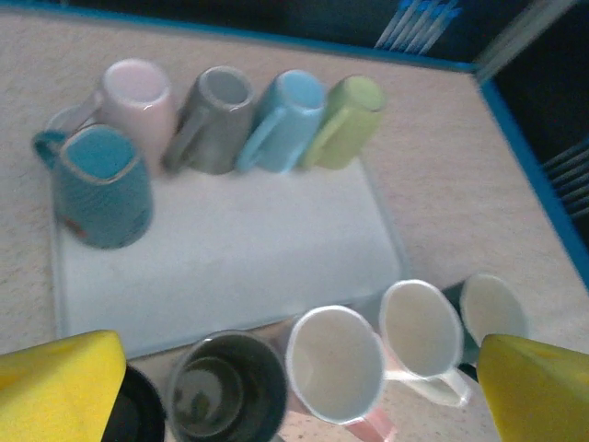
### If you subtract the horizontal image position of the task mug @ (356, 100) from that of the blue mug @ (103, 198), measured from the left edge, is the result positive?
No.

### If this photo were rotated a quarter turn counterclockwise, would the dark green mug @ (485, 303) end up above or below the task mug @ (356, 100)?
Above.

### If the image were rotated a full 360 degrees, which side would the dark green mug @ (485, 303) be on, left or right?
Right.

